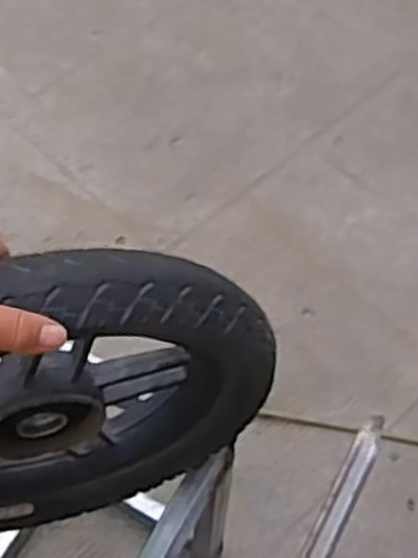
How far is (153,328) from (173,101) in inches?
39.74

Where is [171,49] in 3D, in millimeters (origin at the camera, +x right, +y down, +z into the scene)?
(-68, -413, 1515)

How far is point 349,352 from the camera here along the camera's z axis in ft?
3.891

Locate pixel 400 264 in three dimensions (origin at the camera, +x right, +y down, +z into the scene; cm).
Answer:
(27.9, -2.3, 127.9)

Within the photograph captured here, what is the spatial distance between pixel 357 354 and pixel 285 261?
181 mm

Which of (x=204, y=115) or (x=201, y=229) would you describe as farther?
(x=204, y=115)

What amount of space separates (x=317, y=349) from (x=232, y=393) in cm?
56.4

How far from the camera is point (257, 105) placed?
145.1cm

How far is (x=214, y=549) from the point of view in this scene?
3.316 ft

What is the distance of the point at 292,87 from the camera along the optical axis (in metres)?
1.479

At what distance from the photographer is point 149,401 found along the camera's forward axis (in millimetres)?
733

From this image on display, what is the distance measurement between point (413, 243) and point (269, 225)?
216 mm

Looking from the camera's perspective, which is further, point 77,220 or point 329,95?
point 329,95

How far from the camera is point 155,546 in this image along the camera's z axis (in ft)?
2.287

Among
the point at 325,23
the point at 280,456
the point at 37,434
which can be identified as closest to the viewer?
the point at 37,434

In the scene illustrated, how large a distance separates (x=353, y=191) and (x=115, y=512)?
61.3 cm

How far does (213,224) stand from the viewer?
51.45 inches

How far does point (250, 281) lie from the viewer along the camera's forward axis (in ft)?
4.124

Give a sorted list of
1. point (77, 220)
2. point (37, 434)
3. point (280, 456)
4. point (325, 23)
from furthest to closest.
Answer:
point (325, 23), point (77, 220), point (280, 456), point (37, 434)

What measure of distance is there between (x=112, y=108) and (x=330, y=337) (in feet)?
1.769

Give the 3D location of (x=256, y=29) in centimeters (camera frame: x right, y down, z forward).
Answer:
(8.6, -45.8, 155.6)

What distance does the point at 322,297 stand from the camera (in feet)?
4.058

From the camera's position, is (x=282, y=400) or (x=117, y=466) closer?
(x=117, y=466)
